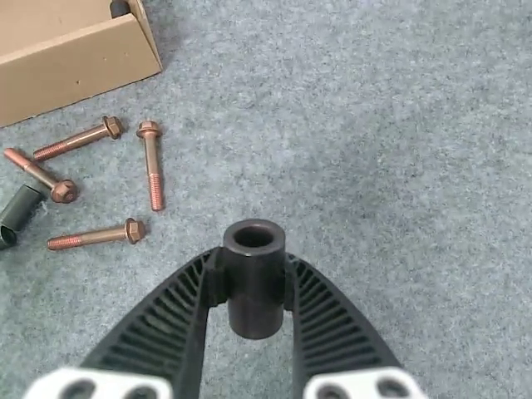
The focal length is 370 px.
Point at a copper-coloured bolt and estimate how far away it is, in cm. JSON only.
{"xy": [111, 128], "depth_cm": 30.9}
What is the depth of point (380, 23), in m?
0.35
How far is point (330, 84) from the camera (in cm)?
33.5
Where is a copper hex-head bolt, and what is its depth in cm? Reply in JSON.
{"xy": [134, 230], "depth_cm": 28.3}
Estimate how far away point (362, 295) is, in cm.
28.6
